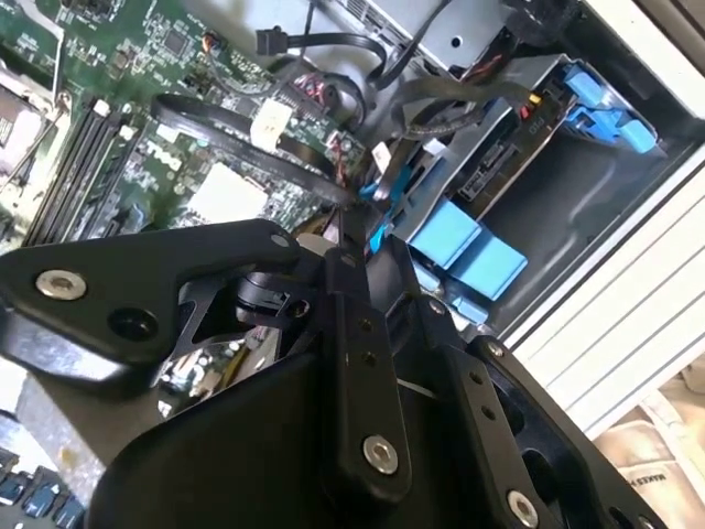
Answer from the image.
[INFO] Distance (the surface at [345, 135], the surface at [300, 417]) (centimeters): 26.6
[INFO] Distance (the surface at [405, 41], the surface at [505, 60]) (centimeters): 5.2
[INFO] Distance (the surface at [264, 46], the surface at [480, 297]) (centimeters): 19.2
